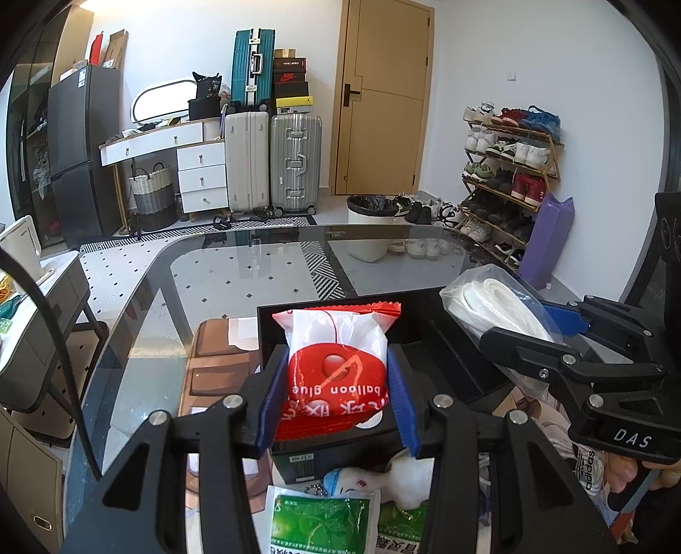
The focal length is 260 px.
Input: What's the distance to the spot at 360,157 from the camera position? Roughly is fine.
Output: About 2.2 metres.
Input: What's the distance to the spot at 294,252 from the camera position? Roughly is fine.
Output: About 0.5 metres.
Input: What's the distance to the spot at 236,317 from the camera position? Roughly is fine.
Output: About 0.3 metres.
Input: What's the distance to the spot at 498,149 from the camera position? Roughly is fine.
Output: About 1.2 metres.
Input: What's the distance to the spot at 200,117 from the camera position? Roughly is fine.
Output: About 1.3 metres.
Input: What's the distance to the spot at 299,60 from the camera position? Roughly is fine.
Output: About 1.4 metres.
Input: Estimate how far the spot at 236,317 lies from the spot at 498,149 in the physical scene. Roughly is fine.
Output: About 1.6 metres.
